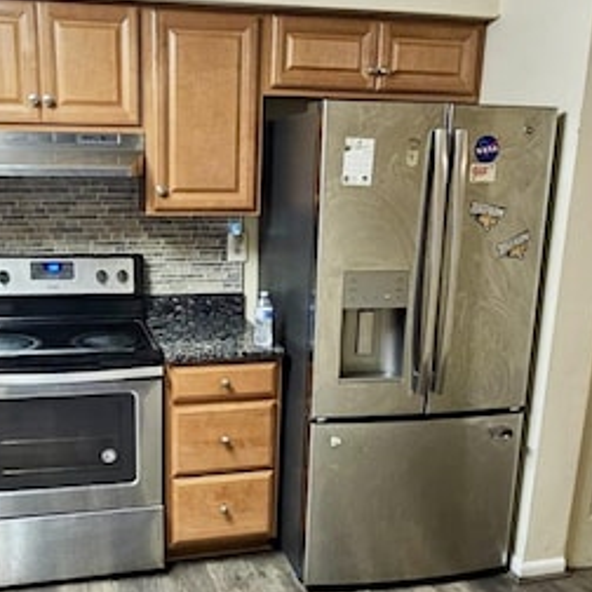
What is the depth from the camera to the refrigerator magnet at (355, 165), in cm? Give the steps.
Opposite edges: (359, 137), (356, 187)
Real size across the view ~ 16.3 cm
Apparent size = sqrt((359 - 356)**2 + (187 - 137)**2) = 50 px
Focal length ~ 720 px
Distance from the camera = focal length * real size / apparent size = 720 * 16.3 / 50 = 234.7 cm
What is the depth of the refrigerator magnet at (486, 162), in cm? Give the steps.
Opposite edges: (488, 134), (480, 183)
Real size across the view ~ 16.6 cm
Apparent size = sqrt((488 - 480)**2 + (183 - 134)**2) = 50 px
Distance from the camera = focal length * real size / apparent size = 720 * 16.6 / 50 = 239.0 cm
